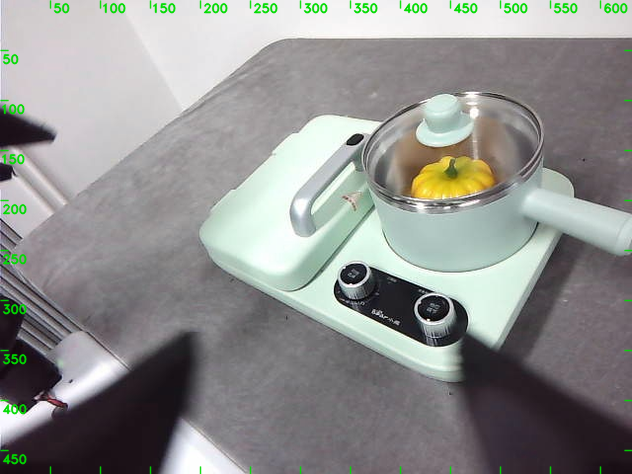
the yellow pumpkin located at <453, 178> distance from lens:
43 cm
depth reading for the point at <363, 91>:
81 cm
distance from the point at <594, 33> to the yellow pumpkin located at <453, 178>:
48 cm
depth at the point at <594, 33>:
70 cm
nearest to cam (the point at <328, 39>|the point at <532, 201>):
the point at <532, 201>
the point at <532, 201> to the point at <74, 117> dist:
143 cm
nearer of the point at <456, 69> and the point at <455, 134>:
the point at <455, 134>
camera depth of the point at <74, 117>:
138 cm
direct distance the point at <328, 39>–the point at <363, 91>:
29 cm
